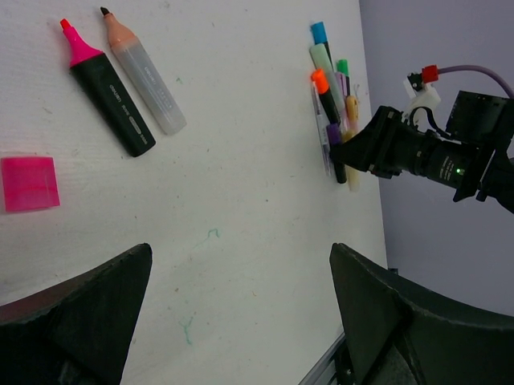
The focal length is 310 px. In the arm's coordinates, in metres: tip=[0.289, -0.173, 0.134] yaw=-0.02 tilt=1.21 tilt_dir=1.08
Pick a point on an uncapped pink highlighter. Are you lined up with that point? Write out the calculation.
Uncapped pink highlighter: at (108, 100)
Spot straight below the gripper: (112, 244)
Gap right in the image: about -0.018 m
Gap up in the image: about 0.100 m
Image right, in the arm's axes = (cos(yaw), sin(yaw)) = (cos(-0.02), sin(-0.02)) = (1.000, -0.020)
Image up, in the arm's axes = (-sin(yaw), cos(yaw)) = (0.020, 1.000)
Move = gap right * image right + gap up * image up = -0.018 * (1.000, -0.020) + 0.100 * (0.020, 1.000) = (-0.016, 0.100) m
Goal = tip + move = (0.289, -0.173) + (-0.016, 0.100) = (0.273, -0.073) m
Distance to move = sqrt((-0.016)^2 + 0.100^2) = 0.101 m
Lined up (within 0.02 m)? 0.101 >= 0.02, so no
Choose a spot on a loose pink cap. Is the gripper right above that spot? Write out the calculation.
Loose pink cap: at (30, 183)
Spot straight below the gripper: (112, 244)
Gap right in the image: about -0.059 m
Gap up in the image: about 0.035 m
Image right, in the arm's axes = (cos(yaw), sin(yaw)) = (cos(-0.02), sin(-0.02)) = (1.000, -0.020)
Image up, in the arm's axes = (-sin(yaw), cos(yaw)) = (0.020, 1.000)
Move = gap right * image right + gap up * image up = -0.059 * (1.000, -0.020) + 0.035 * (0.020, 1.000) = (-0.058, 0.036) m
Goal = tip + move = (0.289, -0.173) + (-0.058, 0.036) = (0.231, -0.137) m
Distance to move = sqrt((-0.058)^2 + 0.036^2) = 0.068 m
Lined up (within 0.02 m)? 0.068 >= 0.02, so no
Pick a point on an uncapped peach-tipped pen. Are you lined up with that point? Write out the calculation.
Uncapped peach-tipped pen: at (144, 76)
Spot straight below the gripper: (112, 244)
Gap right in the image: about 0.008 m
Gap up in the image: about 0.129 m
Image right, in the arm's axes = (cos(yaw), sin(yaw)) = (cos(-0.02), sin(-0.02)) = (1.000, -0.020)
Image up, in the arm's axes = (-sin(yaw), cos(yaw)) = (0.020, 1.000)
Move = gap right * image right + gap up * image up = 0.008 * (1.000, -0.020) + 0.129 * (0.020, 1.000) = (0.011, 0.129) m
Goal = tip + move = (0.289, -0.173) + (0.011, 0.129) = (0.300, -0.044) m
Distance to move = sqrt(0.011^2 + 0.129^2) = 0.129 m
Lined up (within 0.02 m)? 0.129 >= 0.02, so no
